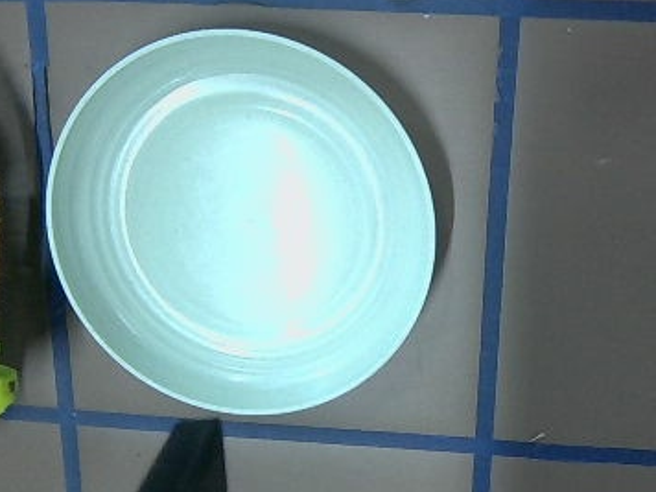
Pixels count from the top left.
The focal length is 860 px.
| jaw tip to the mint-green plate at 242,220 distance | 304 mm |
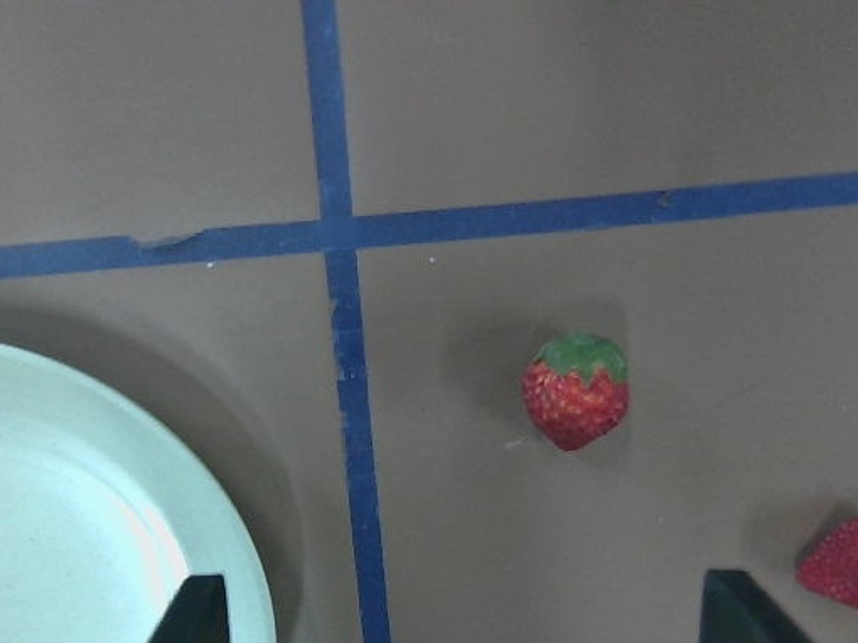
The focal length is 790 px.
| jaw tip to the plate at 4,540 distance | 171 mm |
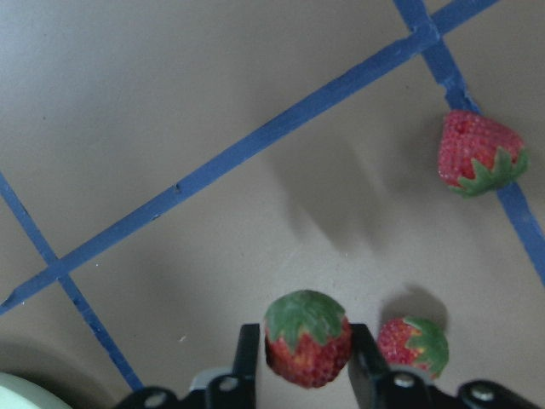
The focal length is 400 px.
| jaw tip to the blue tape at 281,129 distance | 99 mm |
